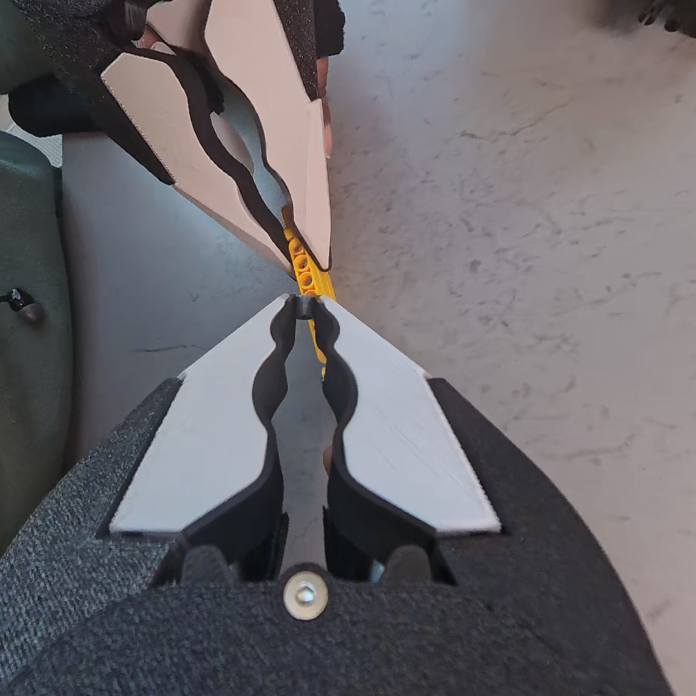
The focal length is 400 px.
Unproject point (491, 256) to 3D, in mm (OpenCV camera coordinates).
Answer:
(56, -37, 163)

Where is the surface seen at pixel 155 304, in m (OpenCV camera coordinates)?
(-0.114, -0.026, 0.223)

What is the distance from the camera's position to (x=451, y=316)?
0.545ft

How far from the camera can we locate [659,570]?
0.454ft

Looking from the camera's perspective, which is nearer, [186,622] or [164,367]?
[186,622]

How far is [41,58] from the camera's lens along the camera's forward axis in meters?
0.234

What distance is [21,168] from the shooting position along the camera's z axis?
23.0 cm

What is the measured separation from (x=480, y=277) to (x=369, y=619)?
138 mm

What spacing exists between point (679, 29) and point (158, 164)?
188 mm

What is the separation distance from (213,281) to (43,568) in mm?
172

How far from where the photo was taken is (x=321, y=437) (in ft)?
0.594

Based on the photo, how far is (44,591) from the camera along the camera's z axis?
0.172 ft

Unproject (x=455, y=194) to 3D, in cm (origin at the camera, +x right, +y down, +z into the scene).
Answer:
(4.4, -6.5, 16.9)

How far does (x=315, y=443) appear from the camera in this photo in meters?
0.182

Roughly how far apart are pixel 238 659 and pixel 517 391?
13.5 centimetres

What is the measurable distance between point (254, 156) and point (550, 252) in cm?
15.0

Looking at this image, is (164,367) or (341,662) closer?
(341,662)

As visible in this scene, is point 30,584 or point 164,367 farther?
point 164,367

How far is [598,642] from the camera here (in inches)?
2.17

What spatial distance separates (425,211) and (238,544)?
14.9cm

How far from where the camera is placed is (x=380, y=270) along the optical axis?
0.178 m
